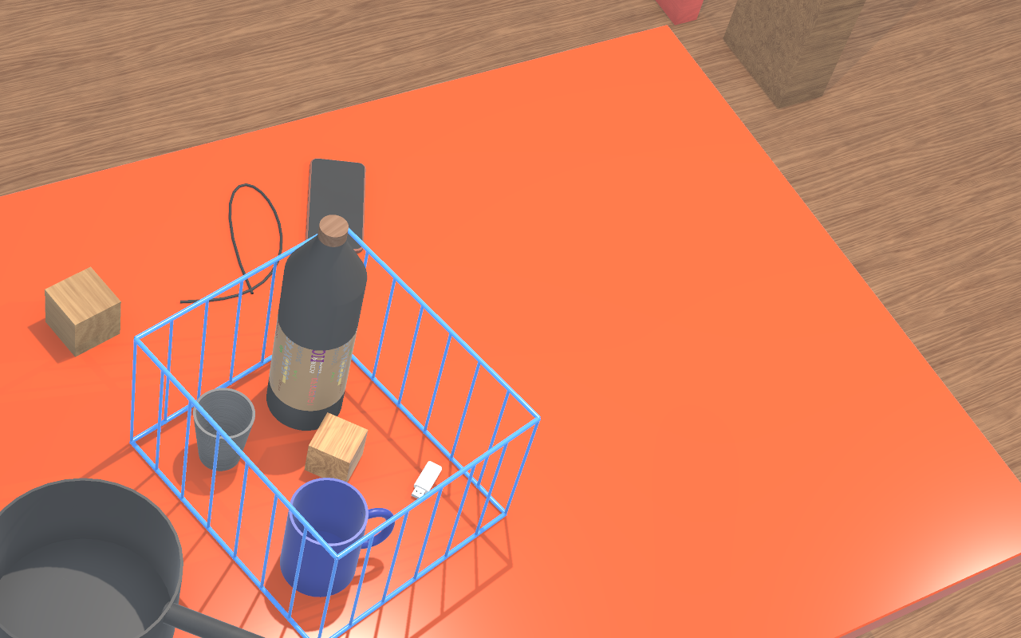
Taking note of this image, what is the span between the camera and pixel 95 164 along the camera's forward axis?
3.31 m

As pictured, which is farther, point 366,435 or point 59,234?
point 59,234

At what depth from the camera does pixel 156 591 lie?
1.89m

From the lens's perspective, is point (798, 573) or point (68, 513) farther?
point (798, 573)

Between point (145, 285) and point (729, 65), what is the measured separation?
1947 millimetres

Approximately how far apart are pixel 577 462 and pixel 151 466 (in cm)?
48.9

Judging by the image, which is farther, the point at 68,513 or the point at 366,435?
the point at 366,435

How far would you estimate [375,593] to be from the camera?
194.4 centimetres

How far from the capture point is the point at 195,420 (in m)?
1.94

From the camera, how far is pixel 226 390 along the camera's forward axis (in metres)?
1.97

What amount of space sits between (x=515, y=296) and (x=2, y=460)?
0.65 metres

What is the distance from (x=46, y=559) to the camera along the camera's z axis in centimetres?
189.2

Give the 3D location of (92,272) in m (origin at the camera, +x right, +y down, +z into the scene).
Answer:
(-0.479, -0.053, 2.059)

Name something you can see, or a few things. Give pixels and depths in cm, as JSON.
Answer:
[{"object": "mug", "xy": [335, 525], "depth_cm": 196.0}]

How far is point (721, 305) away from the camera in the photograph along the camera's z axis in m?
2.29

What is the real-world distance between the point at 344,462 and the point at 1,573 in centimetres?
37.9

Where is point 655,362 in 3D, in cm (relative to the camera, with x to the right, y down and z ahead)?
(17.8, 5.3, 221.2)

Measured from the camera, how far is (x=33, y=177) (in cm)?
326.1
